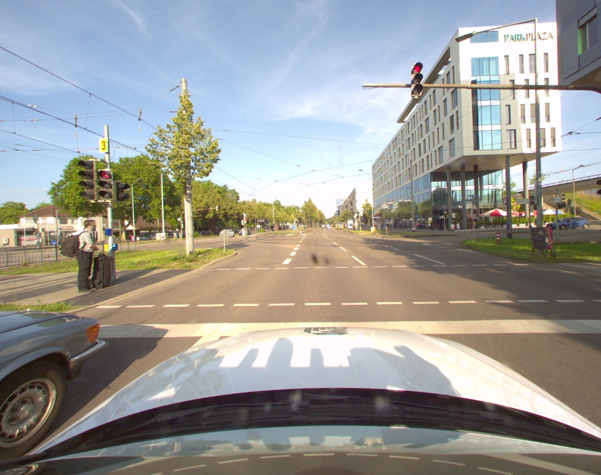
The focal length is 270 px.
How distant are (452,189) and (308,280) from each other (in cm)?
4255

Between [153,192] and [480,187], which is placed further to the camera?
[153,192]

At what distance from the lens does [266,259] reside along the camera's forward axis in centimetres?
1237

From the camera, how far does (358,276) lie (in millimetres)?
7642

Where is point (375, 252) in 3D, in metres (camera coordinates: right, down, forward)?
(3.95, 0.76, 13.77)

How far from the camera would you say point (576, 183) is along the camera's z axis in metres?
39.9

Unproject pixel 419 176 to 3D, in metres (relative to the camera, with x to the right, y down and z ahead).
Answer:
(24.98, -12.58, 53.37)

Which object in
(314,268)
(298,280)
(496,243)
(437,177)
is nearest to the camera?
(298,280)

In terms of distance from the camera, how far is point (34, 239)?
61.4 meters

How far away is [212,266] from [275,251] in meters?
6.16

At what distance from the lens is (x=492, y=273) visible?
7467 mm

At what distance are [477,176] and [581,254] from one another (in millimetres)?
37934

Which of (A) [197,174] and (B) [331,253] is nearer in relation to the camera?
(A) [197,174]

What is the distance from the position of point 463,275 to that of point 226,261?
922cm

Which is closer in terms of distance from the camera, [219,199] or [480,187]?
[480,187]

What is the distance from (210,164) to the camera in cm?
1174

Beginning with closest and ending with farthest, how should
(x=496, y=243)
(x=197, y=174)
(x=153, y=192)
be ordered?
(x=197, y=174)
(x=496, y=243)
(x=153, y=192)

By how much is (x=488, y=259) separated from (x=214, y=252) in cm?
1361

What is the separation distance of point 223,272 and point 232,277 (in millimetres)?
1046

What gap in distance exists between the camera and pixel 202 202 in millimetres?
58132

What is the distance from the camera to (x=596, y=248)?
1096cm

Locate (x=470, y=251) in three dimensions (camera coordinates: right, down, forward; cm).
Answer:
(858, 68, 1282)

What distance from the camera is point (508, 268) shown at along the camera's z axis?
8.15 metres
